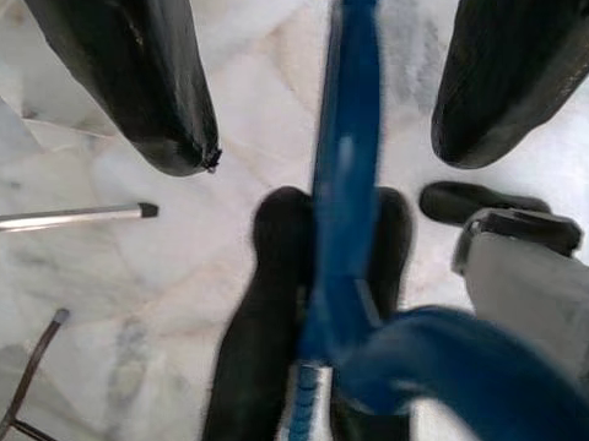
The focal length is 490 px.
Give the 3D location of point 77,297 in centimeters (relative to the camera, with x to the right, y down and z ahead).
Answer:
(-44.6, 15.8, 99.4)

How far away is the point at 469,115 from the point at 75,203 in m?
0.955

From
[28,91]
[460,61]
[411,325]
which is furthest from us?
[28,91]

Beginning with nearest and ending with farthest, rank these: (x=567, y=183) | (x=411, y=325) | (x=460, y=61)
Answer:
(x=411, y=325) → (x=460, y=61) → (x=567, y=183)

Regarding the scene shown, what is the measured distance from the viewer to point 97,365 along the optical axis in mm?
1040

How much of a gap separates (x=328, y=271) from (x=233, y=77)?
750mm

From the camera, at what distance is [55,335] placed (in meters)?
1.037

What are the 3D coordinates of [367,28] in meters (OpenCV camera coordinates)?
(0.013, -0.035, 0.089)

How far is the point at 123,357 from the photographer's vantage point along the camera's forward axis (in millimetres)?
1016

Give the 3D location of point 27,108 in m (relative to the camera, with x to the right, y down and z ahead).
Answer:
(-0.501, -0.211, 0.894)

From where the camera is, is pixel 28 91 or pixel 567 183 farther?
pixel 28 91

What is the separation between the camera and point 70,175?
2.993ft

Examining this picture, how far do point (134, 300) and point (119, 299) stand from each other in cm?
3.3

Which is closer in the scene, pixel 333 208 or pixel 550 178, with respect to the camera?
pixel 333 208

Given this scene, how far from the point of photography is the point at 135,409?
3.462ft

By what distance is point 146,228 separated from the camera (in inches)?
35.80

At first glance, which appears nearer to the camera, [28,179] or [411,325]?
[411,325]

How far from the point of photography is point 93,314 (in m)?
0.998

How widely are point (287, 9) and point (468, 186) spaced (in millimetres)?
388

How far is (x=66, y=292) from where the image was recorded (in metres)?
0.996

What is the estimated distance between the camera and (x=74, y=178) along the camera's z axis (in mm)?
913

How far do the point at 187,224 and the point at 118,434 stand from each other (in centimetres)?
55.2
